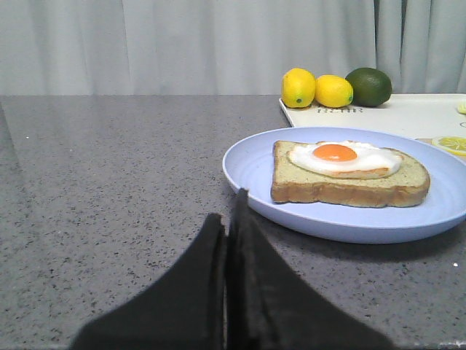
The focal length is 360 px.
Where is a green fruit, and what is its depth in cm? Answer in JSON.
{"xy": [371, 84], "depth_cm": 62.3}
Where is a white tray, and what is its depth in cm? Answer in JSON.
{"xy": [415, 116], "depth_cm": 59.4}
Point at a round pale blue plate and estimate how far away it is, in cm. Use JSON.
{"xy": [248, 160], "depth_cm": 38.7}
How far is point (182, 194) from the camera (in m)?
0.351
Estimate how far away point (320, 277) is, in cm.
23.7
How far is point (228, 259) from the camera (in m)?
0.113
